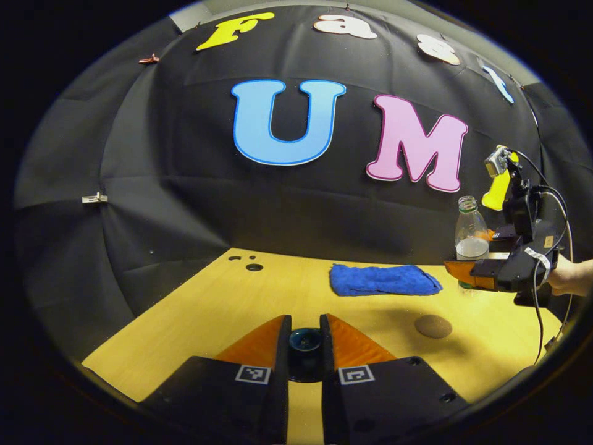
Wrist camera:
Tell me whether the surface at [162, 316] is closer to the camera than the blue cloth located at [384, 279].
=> Yep.
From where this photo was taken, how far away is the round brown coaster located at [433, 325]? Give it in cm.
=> I'd estimate 30.3 cm.
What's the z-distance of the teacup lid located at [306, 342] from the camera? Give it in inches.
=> Maybe 4.4 in.
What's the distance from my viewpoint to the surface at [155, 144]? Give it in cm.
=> Estimated at 51.9 cm.
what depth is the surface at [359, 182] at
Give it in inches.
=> The depth is 21.2 in.
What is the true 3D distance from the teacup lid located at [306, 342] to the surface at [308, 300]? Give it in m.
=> Around 0.354 m.
